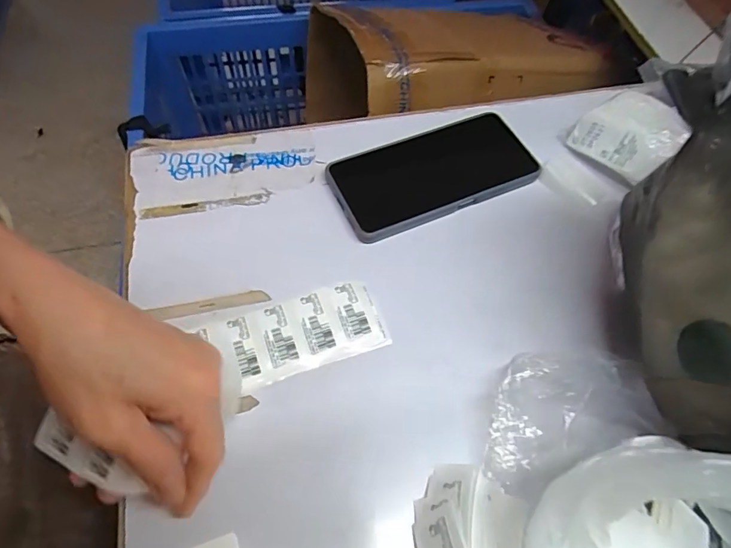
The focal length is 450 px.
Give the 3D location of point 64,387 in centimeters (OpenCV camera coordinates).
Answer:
(-12.5, 4.7, 18.7)

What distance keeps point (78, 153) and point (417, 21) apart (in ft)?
3.605

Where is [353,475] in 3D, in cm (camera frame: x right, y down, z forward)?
(-0.7, 11.9, 26.6)

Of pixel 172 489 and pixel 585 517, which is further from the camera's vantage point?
pixel 172 489

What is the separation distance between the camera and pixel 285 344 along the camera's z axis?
29.5 cm

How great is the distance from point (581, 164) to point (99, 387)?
383mm

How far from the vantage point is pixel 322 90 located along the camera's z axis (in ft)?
3.345

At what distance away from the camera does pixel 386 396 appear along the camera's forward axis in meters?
0.288

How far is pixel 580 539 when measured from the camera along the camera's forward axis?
0.191 meters

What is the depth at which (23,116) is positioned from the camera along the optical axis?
4.486 feet

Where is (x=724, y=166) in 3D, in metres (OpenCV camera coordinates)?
(0.172, -0.052, 0.216)

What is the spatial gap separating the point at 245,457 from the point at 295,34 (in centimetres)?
89.2

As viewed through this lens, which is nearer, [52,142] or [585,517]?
[585,517]

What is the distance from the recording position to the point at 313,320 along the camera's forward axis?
0.304m

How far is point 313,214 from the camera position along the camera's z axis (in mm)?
353

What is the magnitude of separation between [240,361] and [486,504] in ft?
0.547

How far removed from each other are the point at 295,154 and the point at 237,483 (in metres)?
0.252

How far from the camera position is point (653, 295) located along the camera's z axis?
0.241m

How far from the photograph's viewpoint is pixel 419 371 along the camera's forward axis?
300mm

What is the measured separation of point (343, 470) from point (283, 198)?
20.5 cm

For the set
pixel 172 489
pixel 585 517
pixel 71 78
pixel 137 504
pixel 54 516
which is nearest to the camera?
pixel 585 517

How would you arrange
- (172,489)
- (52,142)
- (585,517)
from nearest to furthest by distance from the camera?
(585,517), (172,489), (52,142)

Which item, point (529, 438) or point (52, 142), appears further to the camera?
point (52, 142)
